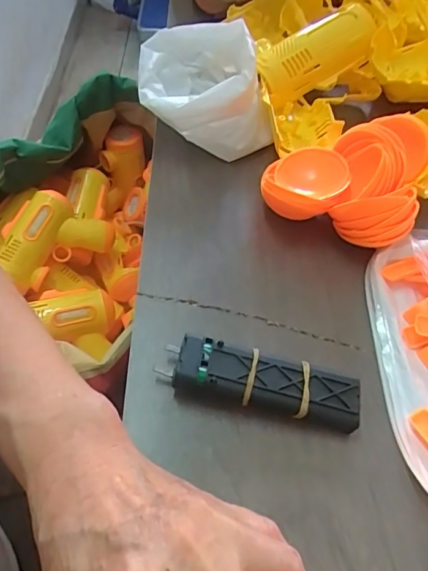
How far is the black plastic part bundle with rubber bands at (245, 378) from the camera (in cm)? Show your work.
Endpoints: (168, 356), (360, 407)
Physical span ≈ 12.0 cm
Apparent span = √((360 − 168)² + (407 − 356)²) = 199 px
Focal length ≈ 480 px
Distance = focal length × physical span ÷ apparent span = 480 × 12.0 ÷ 199 = 28.9 cm
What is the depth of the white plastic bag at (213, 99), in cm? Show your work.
Endpoints: (225, 22), (225, 161)
Physical span ≈ 12.9 cm
Apparent span = 161 − 22 = 139 px
Distance = focal length × physical span ÷ apparent span = 480 × 12.9 ÷ 139 = 44.5 cm
